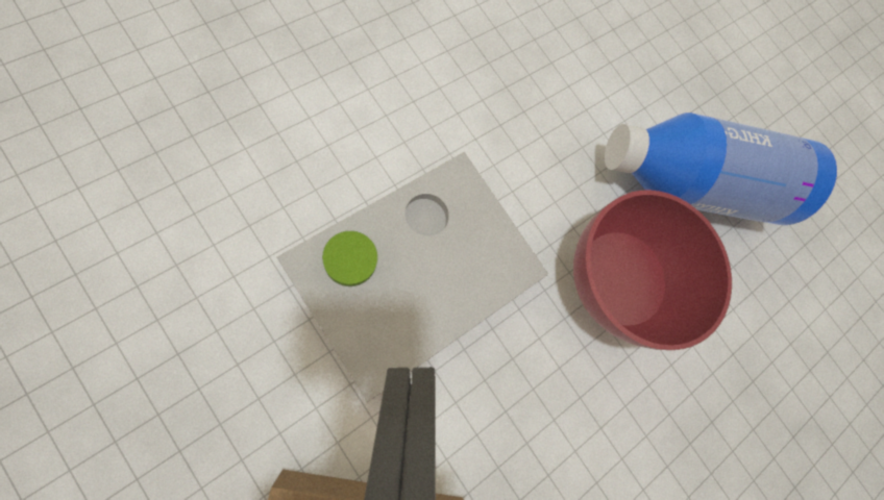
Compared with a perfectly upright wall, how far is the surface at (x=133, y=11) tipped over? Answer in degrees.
90

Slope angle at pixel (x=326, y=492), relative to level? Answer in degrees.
88

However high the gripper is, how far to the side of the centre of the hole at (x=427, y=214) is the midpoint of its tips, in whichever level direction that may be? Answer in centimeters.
9.5

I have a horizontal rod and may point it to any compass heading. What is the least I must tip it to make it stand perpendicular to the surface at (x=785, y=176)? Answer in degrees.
64

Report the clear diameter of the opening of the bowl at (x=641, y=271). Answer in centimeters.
8.9

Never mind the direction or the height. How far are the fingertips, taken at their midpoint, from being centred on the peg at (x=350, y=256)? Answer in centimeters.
6.6

